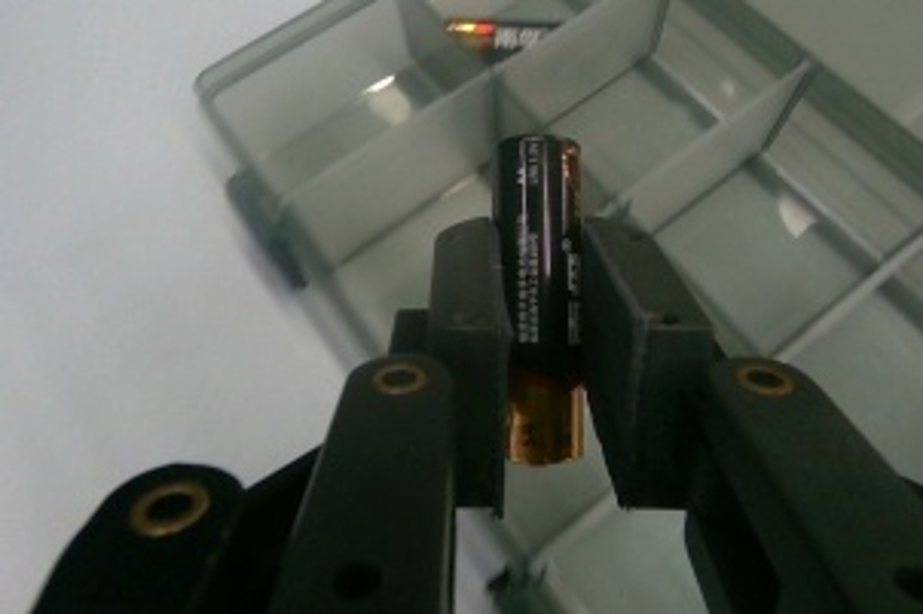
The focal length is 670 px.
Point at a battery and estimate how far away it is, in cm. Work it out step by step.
Position in the image: (539, 294)
Edge pixels: (537, 135), (537, 462)
Apparent size = 462 − 135 = 327 px
Real size ≈ 5.2 cm
Depth = focal length × real size / apparent size = 670 × 5.2 / 327 = 10.7 cm
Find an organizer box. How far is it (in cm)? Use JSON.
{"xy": [780, 172], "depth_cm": 19.8}
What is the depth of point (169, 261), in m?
0.201
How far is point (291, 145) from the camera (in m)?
0.214
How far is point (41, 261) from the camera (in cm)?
20.4
